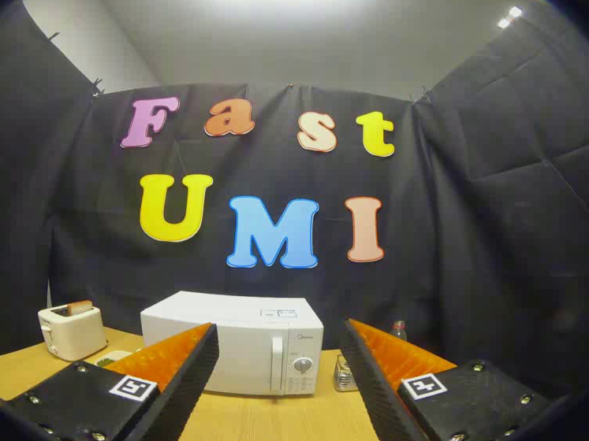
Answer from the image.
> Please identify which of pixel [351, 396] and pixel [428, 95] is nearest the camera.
pixel [351, 396]
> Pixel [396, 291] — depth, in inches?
37.0 in
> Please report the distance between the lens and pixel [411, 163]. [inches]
40.2 in
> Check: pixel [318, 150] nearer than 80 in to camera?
yes
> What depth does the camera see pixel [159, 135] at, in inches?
39.7 in
